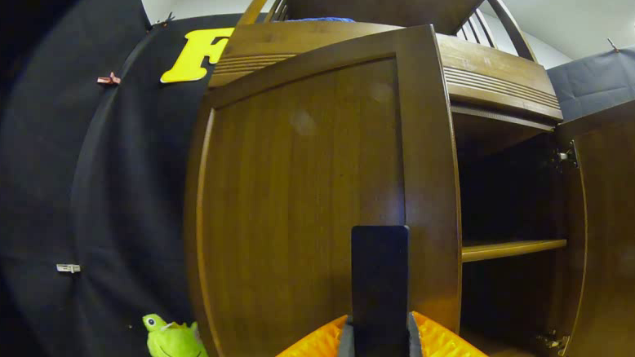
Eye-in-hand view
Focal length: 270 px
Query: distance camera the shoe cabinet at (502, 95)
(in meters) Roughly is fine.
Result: About 0.31 m.
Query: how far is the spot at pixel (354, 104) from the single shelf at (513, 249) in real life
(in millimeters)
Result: Just about 299 mm.
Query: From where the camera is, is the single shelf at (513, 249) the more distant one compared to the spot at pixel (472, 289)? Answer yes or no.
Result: No
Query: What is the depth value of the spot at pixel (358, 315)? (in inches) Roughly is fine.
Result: Maybe 5 in.
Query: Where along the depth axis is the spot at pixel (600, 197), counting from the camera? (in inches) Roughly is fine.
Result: About 8 in from the camera.
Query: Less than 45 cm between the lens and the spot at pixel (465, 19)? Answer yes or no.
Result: No
